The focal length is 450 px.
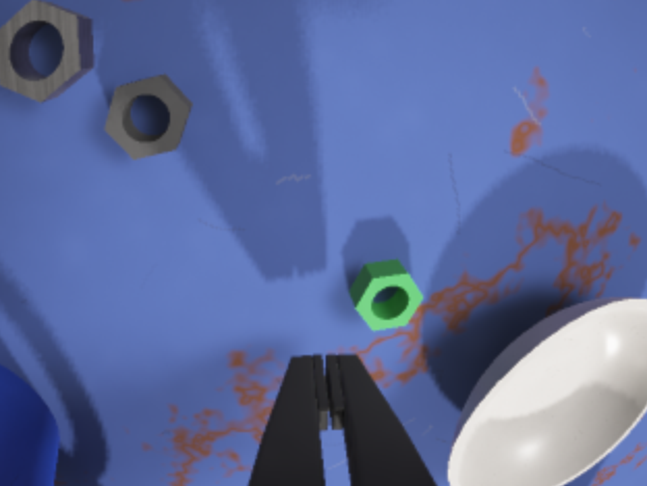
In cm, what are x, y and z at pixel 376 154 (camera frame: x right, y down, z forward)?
(1.3, -2.1, 10.6)

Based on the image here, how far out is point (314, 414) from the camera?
8.9cm

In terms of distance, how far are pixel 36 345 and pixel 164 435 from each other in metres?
0.052

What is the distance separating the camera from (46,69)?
0.268ft

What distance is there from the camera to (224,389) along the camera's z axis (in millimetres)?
127

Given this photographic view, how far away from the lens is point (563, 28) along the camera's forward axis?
0.099 metres

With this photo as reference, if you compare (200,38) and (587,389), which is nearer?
(200,38)

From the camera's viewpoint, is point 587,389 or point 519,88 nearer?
point 519,88

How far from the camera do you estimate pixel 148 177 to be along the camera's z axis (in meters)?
0.097

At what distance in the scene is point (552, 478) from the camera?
152mm

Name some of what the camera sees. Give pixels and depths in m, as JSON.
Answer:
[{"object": "bowl", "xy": [558, 399], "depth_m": 0.156}, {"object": "nut", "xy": [392, 306], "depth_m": 0.120}]

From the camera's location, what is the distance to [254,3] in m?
0.086

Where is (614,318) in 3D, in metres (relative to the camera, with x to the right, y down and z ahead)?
(0.104, 0.024, 0.134)

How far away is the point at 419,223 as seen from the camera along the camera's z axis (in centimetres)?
11.5

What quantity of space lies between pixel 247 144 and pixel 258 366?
64 mm

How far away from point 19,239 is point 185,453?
0.090 m

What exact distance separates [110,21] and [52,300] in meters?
0.073
